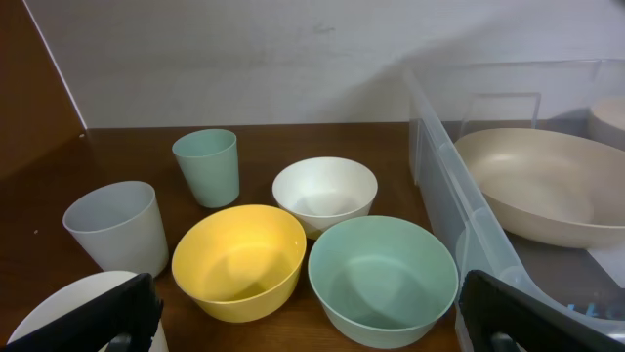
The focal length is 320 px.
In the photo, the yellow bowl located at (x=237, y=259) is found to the left of the gripper.
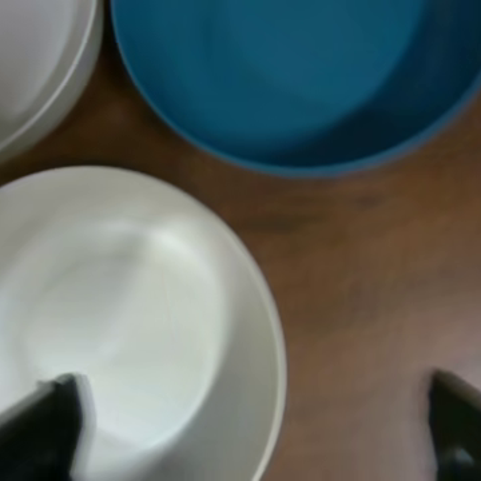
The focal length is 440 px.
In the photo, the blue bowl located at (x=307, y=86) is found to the right of the gripper.
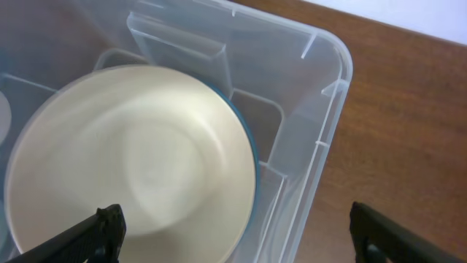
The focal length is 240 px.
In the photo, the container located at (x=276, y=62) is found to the right of the gripper.
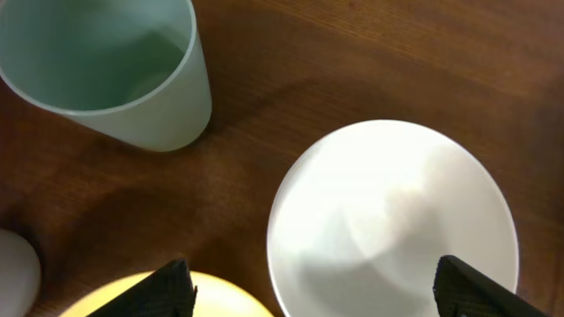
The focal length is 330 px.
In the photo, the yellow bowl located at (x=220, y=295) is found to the left of the gripper.
